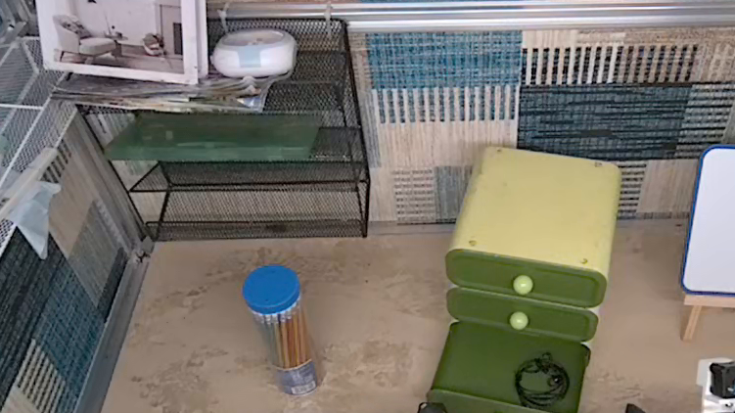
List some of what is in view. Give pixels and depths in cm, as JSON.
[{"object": "black earphones large loop", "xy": [520, 373], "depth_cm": 103.5}, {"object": "black earphones round coil", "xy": [539, 380], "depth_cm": 103.3}, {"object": "black wire shelf rack", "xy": [294, 166], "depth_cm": 116.8}, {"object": "green three-drawer cabinet", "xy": [528, 259], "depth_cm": 89.5}, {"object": "green sheet on shelf", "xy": [140, 140], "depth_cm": 102.2}, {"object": "blue-lid pencil canister", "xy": [272, 294], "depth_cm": 88.7}]
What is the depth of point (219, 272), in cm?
118.2
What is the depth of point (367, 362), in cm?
106.6
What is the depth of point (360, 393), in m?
1.036
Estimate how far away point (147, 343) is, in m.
1.096
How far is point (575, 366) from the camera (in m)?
1.030
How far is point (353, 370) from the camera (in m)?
1.058
